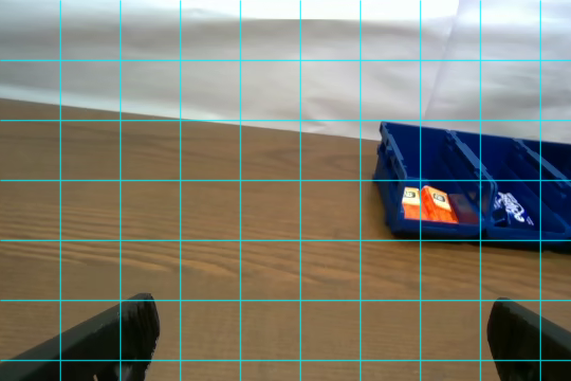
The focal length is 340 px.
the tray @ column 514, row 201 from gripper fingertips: 41.2 cm
